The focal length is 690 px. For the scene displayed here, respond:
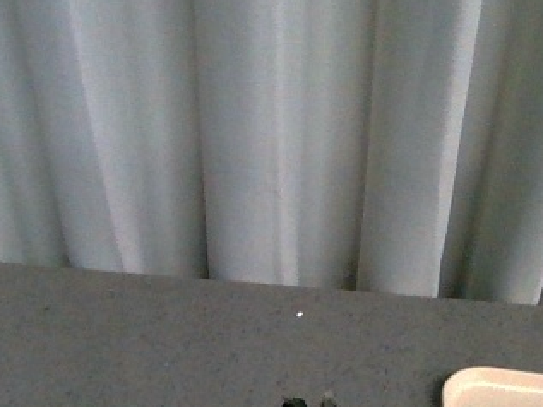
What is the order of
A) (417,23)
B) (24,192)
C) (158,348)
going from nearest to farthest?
1. (417,23)
2. (158,348)
3. (24,192)

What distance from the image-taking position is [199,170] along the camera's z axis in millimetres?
590

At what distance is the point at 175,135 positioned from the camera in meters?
0.580

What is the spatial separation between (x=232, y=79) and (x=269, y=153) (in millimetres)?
65

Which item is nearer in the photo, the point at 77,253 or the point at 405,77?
the point at 405,77

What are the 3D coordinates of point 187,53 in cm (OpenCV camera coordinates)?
(-6.5, -11.4, 53.8)

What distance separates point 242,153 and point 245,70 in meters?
0.068

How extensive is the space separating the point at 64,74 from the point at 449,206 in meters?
0.322

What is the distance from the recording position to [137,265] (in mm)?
636

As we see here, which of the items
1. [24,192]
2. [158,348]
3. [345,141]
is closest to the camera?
[158,348]

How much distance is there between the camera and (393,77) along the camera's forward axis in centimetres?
51.5

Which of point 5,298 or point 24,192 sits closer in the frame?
point 5,298

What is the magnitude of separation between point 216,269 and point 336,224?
117 mm

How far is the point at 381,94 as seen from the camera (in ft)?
1.734

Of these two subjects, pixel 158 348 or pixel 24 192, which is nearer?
pixel 158 348

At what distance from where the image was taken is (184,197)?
0.610 meters

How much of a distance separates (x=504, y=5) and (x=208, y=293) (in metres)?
0.324

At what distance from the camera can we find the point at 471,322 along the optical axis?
0.568m

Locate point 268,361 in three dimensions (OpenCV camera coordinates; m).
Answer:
(-0.003, 0.121, 0.511)

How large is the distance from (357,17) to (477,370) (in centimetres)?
27.1

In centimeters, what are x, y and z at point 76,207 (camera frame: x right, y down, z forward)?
(-17.1, 0.4, 59.5)

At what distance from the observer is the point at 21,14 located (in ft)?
1.677

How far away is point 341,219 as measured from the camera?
1.994ft
